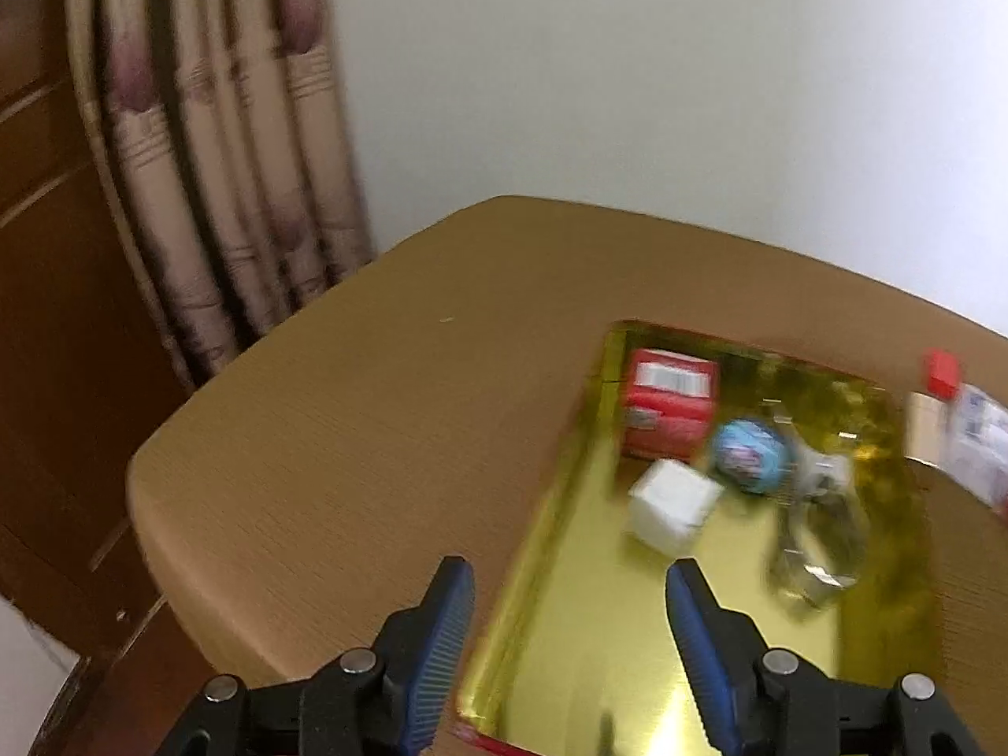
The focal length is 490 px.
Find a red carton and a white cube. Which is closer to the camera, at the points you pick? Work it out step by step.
Red carton: pixel (672, 406), depth ~ 22.8 cm
White cube: pixel (672, 516), depth ~ 20.4 cm
Comparison: 20.4 < 22.8
Closer to the camera: white cube
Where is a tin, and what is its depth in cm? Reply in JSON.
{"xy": [656, 713], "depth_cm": 17.2}
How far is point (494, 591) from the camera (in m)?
0.214
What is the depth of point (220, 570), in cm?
21.1
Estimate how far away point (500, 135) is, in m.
0.566
